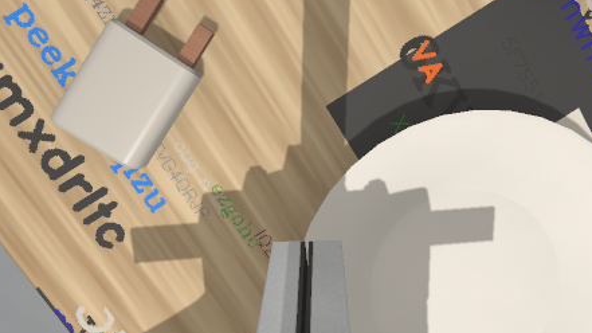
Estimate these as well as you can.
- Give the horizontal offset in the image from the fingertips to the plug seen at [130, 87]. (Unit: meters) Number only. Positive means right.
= -0.065
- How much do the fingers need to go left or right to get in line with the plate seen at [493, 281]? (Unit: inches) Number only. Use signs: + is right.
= 3.1
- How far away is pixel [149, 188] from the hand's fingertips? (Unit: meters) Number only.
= 0.086
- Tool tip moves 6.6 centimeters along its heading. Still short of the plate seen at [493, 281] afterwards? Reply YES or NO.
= NO
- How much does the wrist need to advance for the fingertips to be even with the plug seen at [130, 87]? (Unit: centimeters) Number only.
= 5.9
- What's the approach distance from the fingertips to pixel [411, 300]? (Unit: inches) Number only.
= 0.9
